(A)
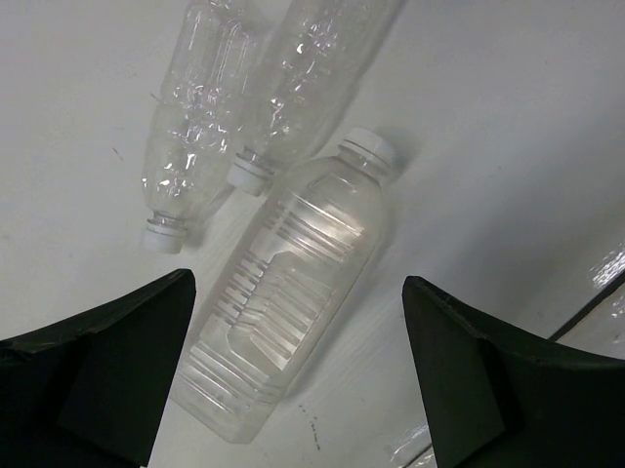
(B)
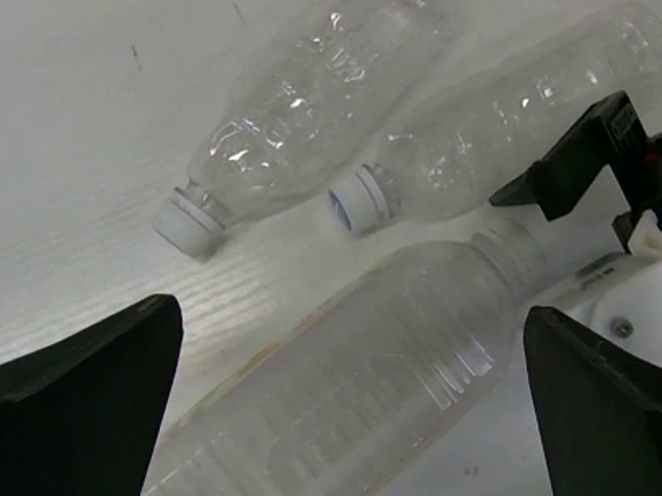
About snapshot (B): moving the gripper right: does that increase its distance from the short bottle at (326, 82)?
Yes
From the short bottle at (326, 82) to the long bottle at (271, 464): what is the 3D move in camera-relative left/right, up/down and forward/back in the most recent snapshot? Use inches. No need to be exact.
Left 1 inch; down 7 inches; back 4 inches
